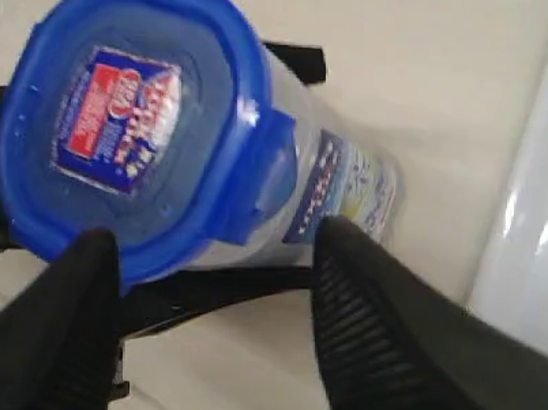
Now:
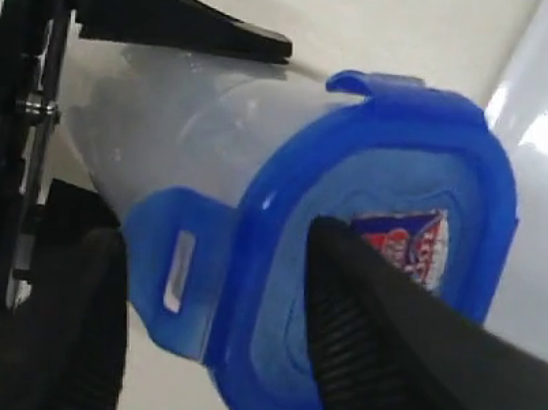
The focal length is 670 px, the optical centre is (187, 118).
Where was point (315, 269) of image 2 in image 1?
on the gripper
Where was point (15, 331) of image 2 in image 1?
on the gripper
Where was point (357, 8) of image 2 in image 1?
[392, 104]
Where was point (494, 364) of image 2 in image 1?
on the gripper
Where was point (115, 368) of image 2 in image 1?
on the gripper
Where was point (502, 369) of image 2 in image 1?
on the gripper
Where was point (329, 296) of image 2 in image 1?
on the gripper
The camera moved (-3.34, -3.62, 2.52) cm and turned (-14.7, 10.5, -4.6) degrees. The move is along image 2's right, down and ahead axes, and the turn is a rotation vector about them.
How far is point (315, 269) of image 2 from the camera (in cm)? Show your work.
Same point in image 1: it moves with the camera, so can't triangulate
Depth ~ 10.9 cm
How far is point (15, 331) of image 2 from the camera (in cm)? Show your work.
Same point in image 1: it moves with the camera, so can't triangulate
Depth ~ 8.0 cm
